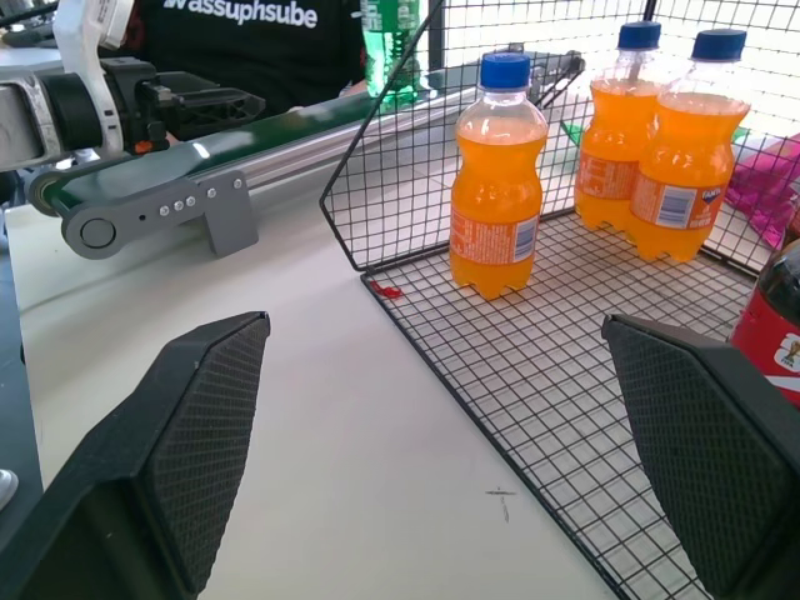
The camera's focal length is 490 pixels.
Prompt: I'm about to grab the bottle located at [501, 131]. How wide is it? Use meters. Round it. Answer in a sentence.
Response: For the bottle located at [501, 131], the width is 0.05 meters.

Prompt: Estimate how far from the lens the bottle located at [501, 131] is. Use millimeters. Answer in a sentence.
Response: The estimated depth of the bottle located at [501, 131] from the camera is 296 millimeters.

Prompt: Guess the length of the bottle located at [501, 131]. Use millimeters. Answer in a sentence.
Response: In real life, the bottle located at [501, 131] is about 162 millimeters long.

